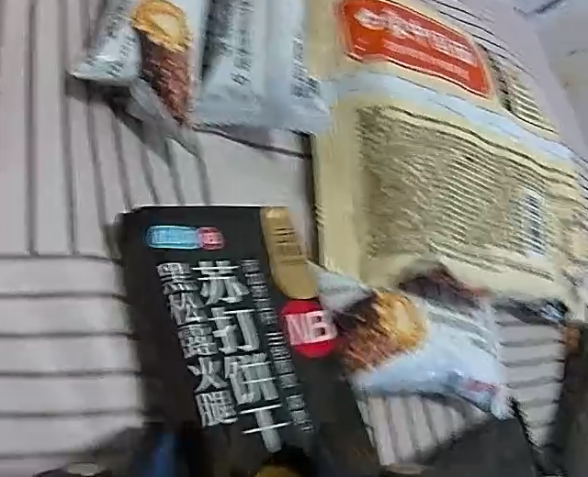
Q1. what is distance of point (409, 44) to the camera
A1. Approximately 0.278 m.

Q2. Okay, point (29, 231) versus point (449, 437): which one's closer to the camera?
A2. Point (29, 231).

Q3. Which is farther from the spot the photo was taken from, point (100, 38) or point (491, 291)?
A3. Point (491, 291).

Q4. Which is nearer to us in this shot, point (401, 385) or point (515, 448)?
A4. Point (401, 385).

